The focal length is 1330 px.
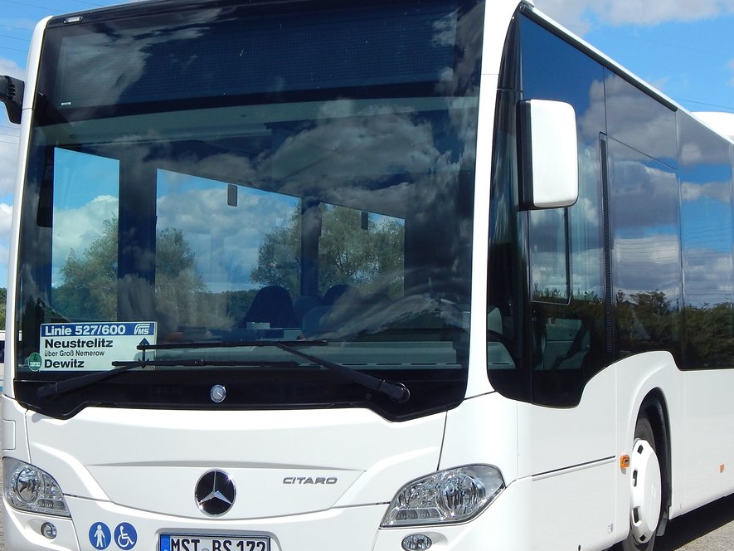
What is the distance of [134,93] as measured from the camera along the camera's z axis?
6.94 m

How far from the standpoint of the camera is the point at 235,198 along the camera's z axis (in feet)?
21.6

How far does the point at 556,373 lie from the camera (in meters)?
6.66

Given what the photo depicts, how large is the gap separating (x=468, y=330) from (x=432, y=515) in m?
0.85

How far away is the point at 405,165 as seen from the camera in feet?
20.6

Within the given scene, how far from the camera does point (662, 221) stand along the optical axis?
29.7ft

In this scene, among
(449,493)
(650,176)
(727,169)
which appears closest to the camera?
(449,493)

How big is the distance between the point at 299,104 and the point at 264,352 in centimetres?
124

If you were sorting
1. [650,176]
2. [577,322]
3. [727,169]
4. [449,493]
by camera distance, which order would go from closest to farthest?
1. [449,493]
2. [577,322]
3. [650,176]
4. [727,169]

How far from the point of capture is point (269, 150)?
21.5 feet

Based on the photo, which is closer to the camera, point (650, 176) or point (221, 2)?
point (221, 2)

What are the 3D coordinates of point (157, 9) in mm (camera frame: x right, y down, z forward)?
(-1105, -1405, 7054)

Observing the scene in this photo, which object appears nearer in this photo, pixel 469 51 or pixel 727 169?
pixel 469 51

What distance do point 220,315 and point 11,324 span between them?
50.0 inches

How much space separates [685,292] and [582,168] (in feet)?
7.84

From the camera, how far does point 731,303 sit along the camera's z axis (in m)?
10.7

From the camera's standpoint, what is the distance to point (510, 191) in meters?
6.31

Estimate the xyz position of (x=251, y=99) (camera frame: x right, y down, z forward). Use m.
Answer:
(-0.58, -0.88, 6.67)

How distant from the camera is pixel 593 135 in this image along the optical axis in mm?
7750

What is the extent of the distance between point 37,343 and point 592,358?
2.96 metres

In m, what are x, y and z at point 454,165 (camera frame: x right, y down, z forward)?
(0.41, -0.51, 6.24)

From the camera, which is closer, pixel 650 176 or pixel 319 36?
pixel 319 36

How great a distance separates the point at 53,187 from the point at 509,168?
245cm
